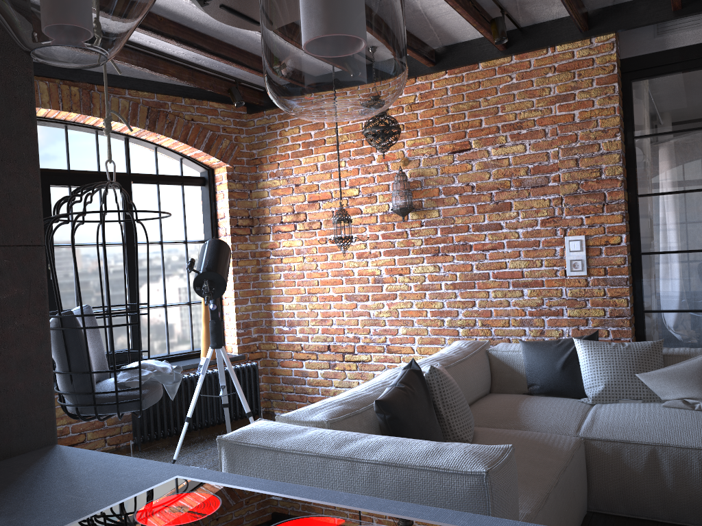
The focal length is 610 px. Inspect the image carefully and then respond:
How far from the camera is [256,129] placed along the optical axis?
5.22 m

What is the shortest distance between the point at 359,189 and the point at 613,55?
1.97m

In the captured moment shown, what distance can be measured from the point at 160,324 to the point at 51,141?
13.5 metres

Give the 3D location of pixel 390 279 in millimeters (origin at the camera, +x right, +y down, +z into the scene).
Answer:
(300, 93, 4626)

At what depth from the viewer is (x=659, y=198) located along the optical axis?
3.86 meters

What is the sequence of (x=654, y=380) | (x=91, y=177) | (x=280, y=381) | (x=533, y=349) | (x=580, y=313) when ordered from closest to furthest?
(x=654, y=380)
(x=533, y=349)
(x=580, y=313)
(x=91, y=177)
(x=280, y=381)

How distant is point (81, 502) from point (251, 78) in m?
4.11

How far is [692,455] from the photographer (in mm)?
2640

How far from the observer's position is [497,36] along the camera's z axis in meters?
3.64

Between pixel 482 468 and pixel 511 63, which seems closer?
pixel 482 468

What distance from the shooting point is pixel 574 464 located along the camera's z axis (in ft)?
8.62

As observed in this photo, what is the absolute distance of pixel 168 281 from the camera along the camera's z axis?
41063 millimetres

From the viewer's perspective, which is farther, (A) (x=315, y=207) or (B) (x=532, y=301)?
(A) (x=315, y=207)

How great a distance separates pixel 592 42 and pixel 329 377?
10.1 ft

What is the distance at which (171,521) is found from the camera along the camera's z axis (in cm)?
101

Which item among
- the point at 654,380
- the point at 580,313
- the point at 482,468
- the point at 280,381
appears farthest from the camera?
the point at 280,381

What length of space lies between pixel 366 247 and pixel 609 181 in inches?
70.8

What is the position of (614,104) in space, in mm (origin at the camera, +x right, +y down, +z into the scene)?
(1643, -1014, 3790)

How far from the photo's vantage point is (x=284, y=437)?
214 cm

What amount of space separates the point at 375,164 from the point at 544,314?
1674 millimetres

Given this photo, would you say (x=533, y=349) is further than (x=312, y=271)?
No

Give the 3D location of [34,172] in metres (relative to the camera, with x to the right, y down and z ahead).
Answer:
(-0.79, -0.23, 1.52)

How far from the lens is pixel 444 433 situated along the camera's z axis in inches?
108
